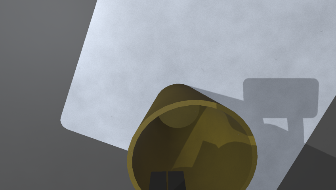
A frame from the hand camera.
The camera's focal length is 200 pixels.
What depth does the camera see the cup near 192,143 at, in mm?
Answer: About 193 mm
I'd like to know which is nearer the camera: pixel 281,180 or pixel 205,103.
Answer: Pixel 205,103
Which sits closer to the camera, pixel 23,184 or pixel 239,154, in this frame?
Answer: Pixel 239,154
What distance separates pixel 251,154 from the camera, in mm?
Answer: About 117 mm
distance from the cup near 192,143 to pixel 251,154, in mm?
Answer: About 81 mm
Pixel 17,59 is how far from the camera, in mm?
Answer: About 208 mm
How far away from the viewer does pixel 66,140 sit, in mm?
Answer: About 231 mm
How far would I have to move to get from pixel 23,184 to pixel 239,154 in a straight line, in mm?
Answer: About 263 mm
